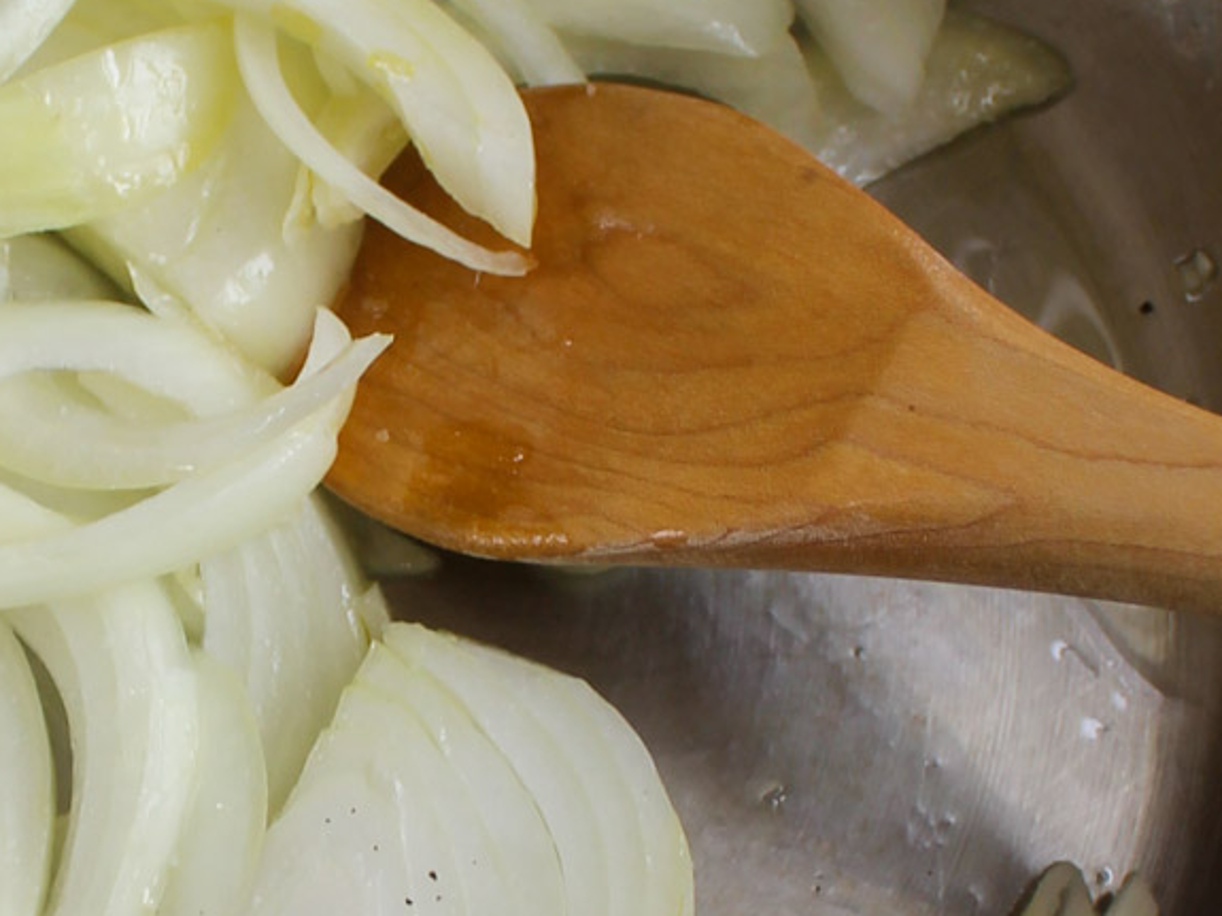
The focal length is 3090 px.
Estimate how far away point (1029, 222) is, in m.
0.421
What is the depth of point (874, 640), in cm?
39.9
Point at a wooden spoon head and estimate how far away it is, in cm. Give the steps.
Location: (645, 347)
Endpoints: (338, 455), (927, 247)
Apparent size = √((927 - 338)² + (455 - 247)²) = 625 px
Physical size ≈ 7.4 cm
Depth = focal length · physical size / apparent size = 3090 · 7.4 / 625 = 36.6 cm
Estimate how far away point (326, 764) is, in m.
0.359
